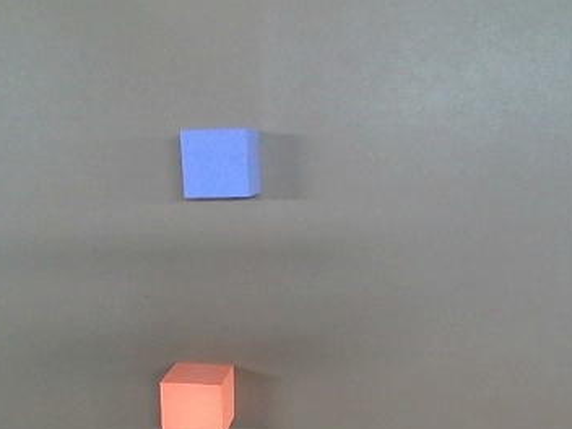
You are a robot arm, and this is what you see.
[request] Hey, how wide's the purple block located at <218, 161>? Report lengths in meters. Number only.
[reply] 0.071
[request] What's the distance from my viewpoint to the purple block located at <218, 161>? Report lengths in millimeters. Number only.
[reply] 558
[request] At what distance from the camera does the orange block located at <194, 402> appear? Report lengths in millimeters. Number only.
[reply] 616
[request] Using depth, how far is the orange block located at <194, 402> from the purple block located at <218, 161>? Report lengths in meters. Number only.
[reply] 0.233
